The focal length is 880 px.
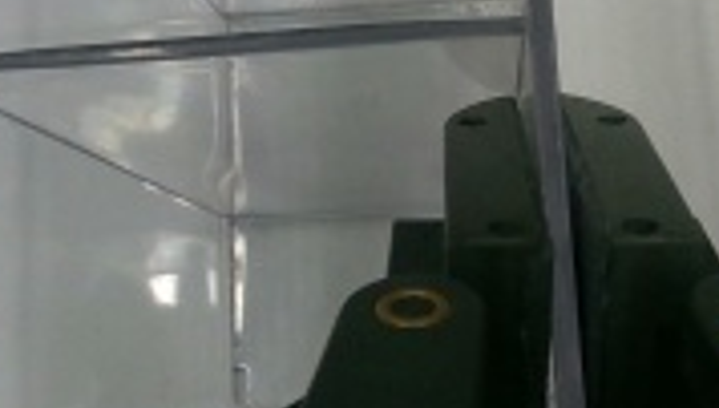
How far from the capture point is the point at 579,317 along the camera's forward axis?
83 millimetres

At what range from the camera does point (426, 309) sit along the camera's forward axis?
0.077m

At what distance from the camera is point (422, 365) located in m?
0.070

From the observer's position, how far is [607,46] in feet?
0.584

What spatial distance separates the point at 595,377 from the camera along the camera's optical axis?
0.080m

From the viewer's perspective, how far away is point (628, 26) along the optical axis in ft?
0.584

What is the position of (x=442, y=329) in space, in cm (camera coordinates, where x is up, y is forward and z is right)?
(-1.1, 7.4, 0.7)

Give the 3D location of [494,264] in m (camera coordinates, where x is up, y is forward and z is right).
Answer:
(-0.006, 0.080, 0.013)

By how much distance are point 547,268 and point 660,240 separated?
0.011 meters

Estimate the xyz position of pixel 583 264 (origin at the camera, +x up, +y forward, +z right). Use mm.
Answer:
(-6, 85, 22)

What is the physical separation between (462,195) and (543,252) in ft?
0.038

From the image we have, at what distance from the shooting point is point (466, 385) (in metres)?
0.067

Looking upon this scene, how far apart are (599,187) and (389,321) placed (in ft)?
0.091

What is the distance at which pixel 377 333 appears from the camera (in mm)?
74

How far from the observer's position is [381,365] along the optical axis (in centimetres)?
7.0
